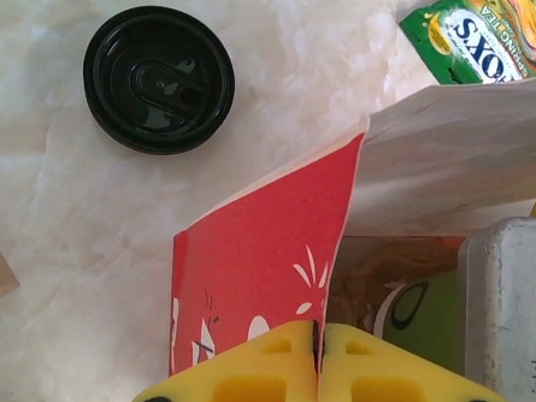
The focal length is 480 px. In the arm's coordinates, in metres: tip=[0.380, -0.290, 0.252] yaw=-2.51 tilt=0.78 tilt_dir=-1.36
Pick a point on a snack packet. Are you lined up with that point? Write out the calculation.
Snack packet: at (499, 28)
Where the gripper would land if lowered straight down: (185, 310)
Gap right in the image ~ 0.242 m
Gap up in the image ~ 0.233 m
Image right, in the arm's axes = (cos(yaw), sin(yaw)) = (cos(-2.51), sin(-2.51)) = (-0.807, -0.590)
Image up, in the arm's axes = (-sin(yaw), cos(yaw)) = (0.590, -0.807)
Move = gap right * image right + gap up * image up = 0.242 * (-0.807, -0.590) + 0.233 * (0.590, -0.807) = (-0.058, -0.331) m
Target = tip + move = (0.380, -0.290) + (-0.058, -0.331) = (0.322, -0.621) m
Distance to move = sqrt((-0.058)**2 + (-0.331)**2) = 0.336 m
Lined up (within 0.02 m)? 0.336 >= 0.02, so no
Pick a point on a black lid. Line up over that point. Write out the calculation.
Black lid: at (159, 82)
Where the gripper would land if lowered straight down: (185, 310)
Gap right in the image ~ -0.029 m
Gap up in the image ~ 0.143 m
Image right, in the arm's axes = (cos(yaw), sin(yaw)) = (cos(-2.51), sin(-2.51)) = (-0.807, -0.590)
Image up, in the arm's axes = (-sin(yaw), cos(yaw)) = (0.590, -0.807)
Move = gap right * image right + gap up * image up = -0.029 * (-0.807, -0.590) + 0.143 * (0.590, -0.807) = (0.108, -0.098) m
Target = tip + move = (0.380, -0.290) + (0.108, -0.098) = (0.488, -0.388) m
Distance to move = sqrt(0.108**2 + (-0.098)**2) = 0.146 m
Lined up to begin with (within 0.02 m)? 0.146 >= 0.02, so no
